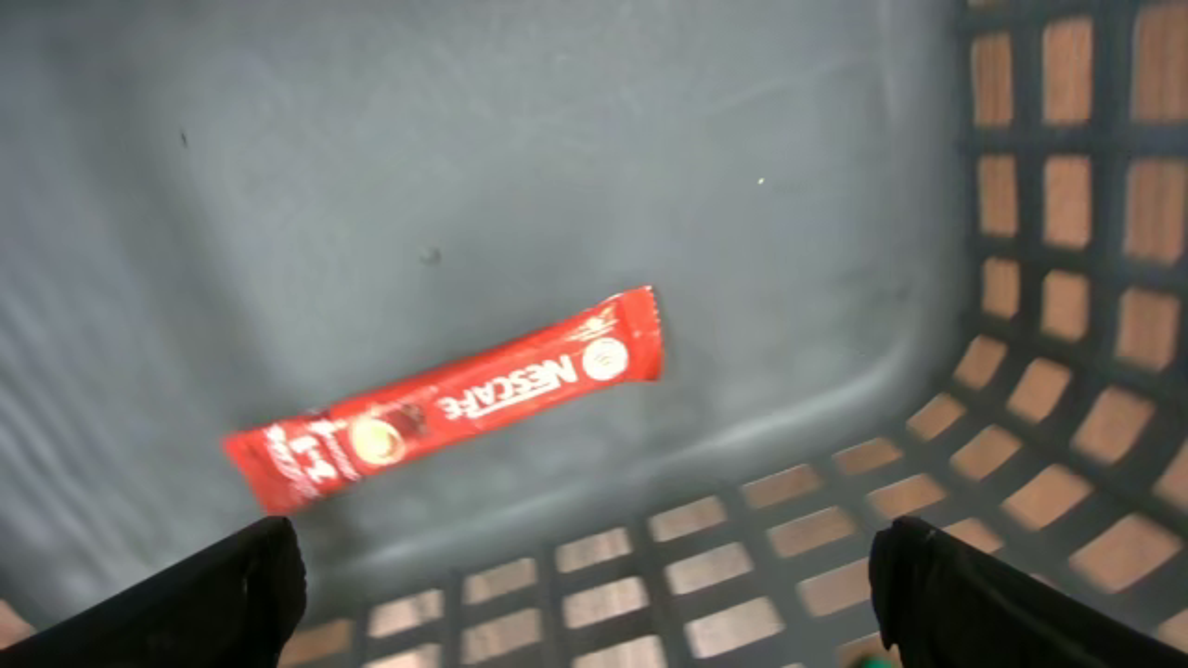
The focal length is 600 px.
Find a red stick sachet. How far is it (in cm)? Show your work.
Location: (303, 455)
Endpoints: (248, 478), (660, 328)
Size in the image = sqrt((660 - 248)^2 + (478 - 328)^2) = 438 px
Actual size: about 15.9 cm
Depth = focal length * actual size / size in the image = 600 * 15.9 / 438 = 21.8 cm
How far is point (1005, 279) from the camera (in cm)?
20.4
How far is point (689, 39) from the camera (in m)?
0.188
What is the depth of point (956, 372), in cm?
22.4
